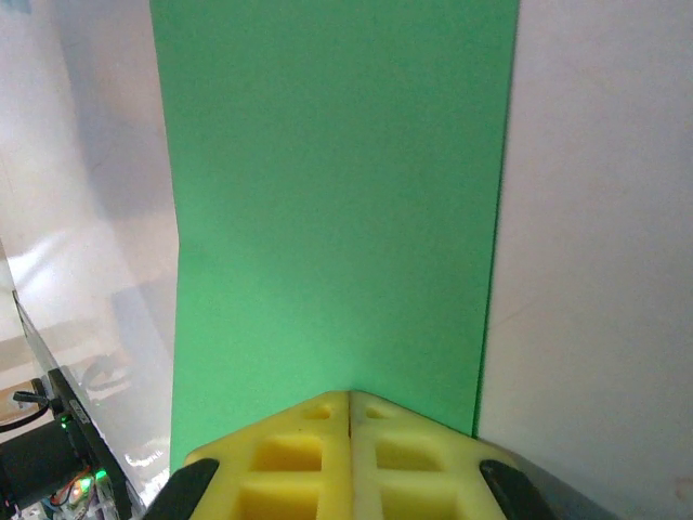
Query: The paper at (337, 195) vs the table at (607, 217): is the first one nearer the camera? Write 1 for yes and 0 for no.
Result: 0
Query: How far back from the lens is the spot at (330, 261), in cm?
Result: ~8.8 centimeters
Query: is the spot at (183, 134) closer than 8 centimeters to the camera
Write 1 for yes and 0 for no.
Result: 0
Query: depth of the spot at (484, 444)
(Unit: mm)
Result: ~68 millimeters
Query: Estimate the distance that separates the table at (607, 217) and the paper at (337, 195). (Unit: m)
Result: ~0.046 meters
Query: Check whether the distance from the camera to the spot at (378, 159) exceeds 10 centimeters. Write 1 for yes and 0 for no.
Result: 0
